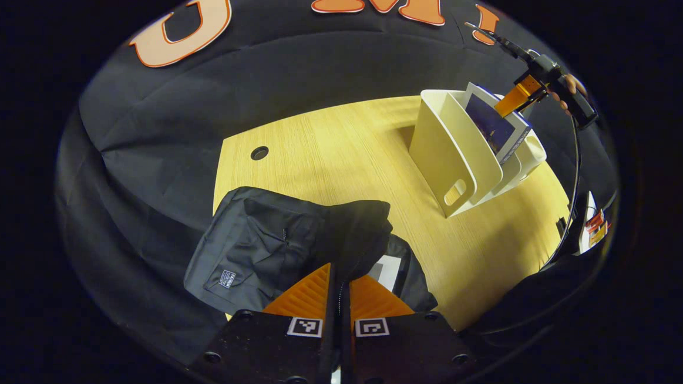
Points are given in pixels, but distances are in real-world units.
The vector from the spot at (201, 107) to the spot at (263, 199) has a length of 15.7 inches.
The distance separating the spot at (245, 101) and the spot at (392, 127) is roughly 18.4 inches.
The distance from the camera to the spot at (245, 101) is 17.7 inches.
